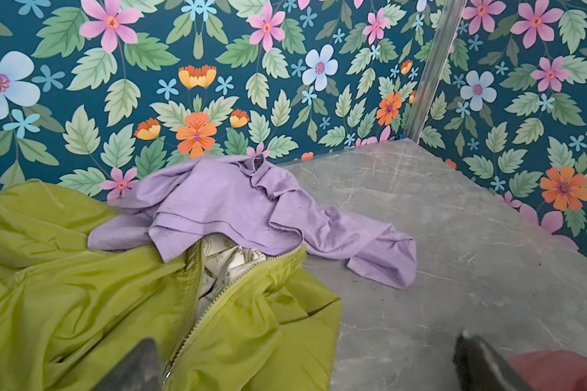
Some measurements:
- required lateral move for the olive-green cloth @ <38, 327>: left
- range to the lilac cloth @ <243, 210> from gripper tips (inches): 15
- tool tip to the olive-green cloth @ <38, 327> along axis (inches): 6
